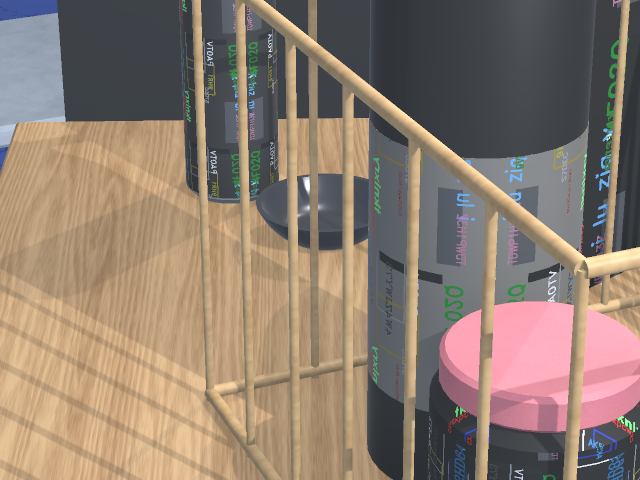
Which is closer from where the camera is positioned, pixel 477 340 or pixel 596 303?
pixel 477 340

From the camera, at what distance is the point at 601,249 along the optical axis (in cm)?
93.1

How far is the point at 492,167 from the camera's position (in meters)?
0.698

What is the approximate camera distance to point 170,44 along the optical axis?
57.48 inches

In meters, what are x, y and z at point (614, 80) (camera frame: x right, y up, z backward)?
(0.144, 0.078, -0.892)

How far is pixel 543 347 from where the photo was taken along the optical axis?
67.9 centimetres

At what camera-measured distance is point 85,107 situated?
4.862ft

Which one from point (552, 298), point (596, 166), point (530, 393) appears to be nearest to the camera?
point (530, 393)

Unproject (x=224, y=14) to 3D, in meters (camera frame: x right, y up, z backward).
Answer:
(-0.051, 0.121, -0.979)

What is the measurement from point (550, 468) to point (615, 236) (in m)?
0.302

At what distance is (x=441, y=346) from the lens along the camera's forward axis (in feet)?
2.240

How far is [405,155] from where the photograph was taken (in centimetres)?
70.9

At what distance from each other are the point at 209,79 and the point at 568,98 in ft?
1.106

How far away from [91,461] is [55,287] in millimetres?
169

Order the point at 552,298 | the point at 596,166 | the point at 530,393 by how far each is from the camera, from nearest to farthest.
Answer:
the point at 530,393
the point at 552,298
the point at 596,166

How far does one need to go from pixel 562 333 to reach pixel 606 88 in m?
0.233

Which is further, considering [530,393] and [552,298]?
[552,298]

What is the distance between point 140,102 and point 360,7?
7.65 inches

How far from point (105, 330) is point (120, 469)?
0.414ft

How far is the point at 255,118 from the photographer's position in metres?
1.010

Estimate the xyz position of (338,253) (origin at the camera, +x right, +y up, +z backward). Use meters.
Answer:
(0.010, -0.007, -0.974)

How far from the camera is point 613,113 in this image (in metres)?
0.900
